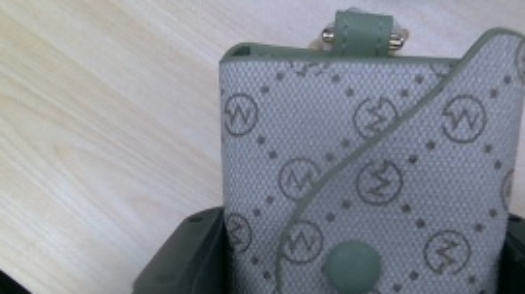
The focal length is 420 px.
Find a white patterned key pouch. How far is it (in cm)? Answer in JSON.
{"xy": [370, 136], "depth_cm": 7.6}
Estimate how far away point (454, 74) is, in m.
0.07
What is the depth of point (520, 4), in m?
0.15
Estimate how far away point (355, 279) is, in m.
0.08
